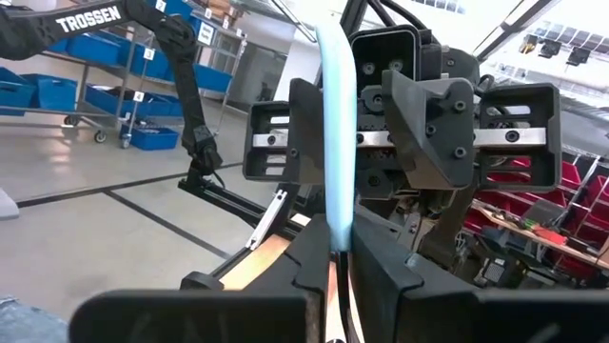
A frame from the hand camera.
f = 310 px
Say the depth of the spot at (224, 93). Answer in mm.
Estimated at 4507 mm.
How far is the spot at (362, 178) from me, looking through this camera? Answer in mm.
Approximately 199 mm.
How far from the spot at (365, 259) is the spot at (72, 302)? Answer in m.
I'd say 1.680 m.
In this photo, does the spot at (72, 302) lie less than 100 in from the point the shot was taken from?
yes
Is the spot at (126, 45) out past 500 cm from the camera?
no
